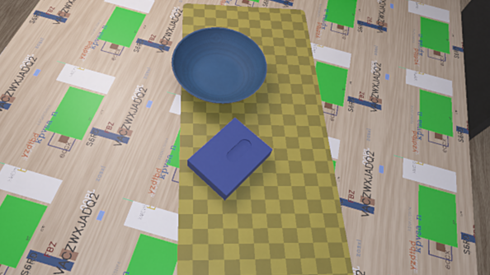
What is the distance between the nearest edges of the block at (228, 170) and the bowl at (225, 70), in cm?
2.4

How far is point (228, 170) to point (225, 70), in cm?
19.8

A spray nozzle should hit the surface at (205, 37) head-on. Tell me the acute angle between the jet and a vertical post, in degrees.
51

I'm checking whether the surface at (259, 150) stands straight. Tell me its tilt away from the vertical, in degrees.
90

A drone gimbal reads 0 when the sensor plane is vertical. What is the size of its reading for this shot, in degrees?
60

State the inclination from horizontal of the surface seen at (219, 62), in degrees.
0

